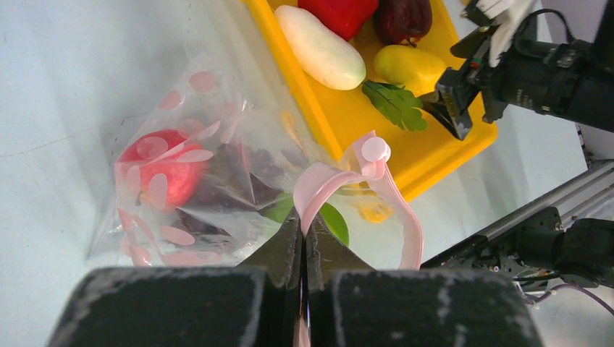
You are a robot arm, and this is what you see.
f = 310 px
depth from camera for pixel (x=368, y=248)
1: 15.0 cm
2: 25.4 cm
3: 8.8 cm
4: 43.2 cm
4: 43.2 cm
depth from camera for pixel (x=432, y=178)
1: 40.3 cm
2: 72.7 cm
1: 40.3 cm
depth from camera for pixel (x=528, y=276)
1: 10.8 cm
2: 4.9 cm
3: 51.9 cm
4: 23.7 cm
3: 51.9 cm
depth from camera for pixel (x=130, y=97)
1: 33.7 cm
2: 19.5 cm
1: 33.7 cm
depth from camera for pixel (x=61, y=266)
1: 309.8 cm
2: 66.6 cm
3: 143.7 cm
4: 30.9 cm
4: 30.9 cm
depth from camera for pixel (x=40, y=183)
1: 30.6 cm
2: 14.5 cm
1: 30.6 cm
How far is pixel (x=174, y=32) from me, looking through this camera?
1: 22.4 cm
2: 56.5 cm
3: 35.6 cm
3: 35.6 cm
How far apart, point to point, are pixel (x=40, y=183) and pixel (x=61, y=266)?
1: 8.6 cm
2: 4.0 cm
1: 8.6 cm
